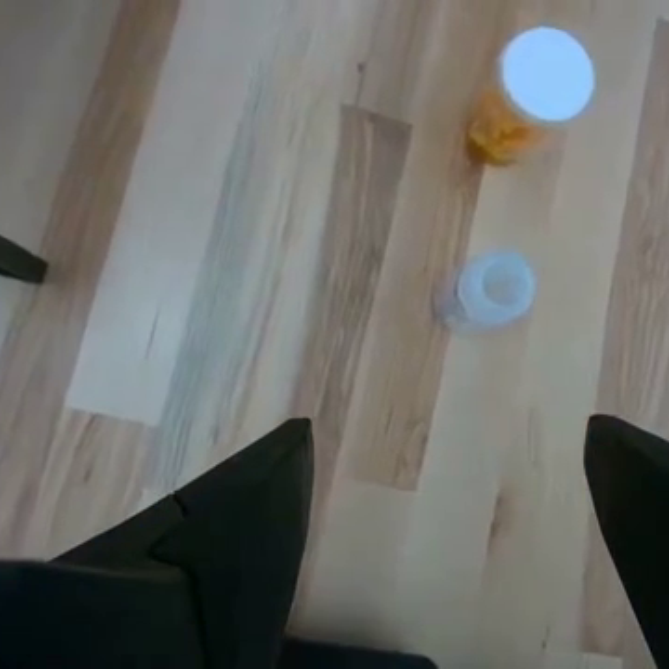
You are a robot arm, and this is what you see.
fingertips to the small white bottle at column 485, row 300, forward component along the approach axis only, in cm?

approx. 15.8 cm

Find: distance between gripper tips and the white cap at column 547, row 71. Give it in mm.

approx. 225 mm

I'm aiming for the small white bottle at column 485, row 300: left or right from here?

right

